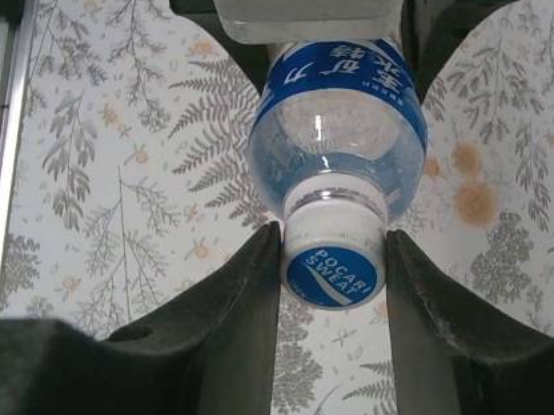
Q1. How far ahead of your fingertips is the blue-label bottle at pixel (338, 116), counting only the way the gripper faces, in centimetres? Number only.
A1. 3.8

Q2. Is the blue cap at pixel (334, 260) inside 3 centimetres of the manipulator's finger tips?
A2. Yes

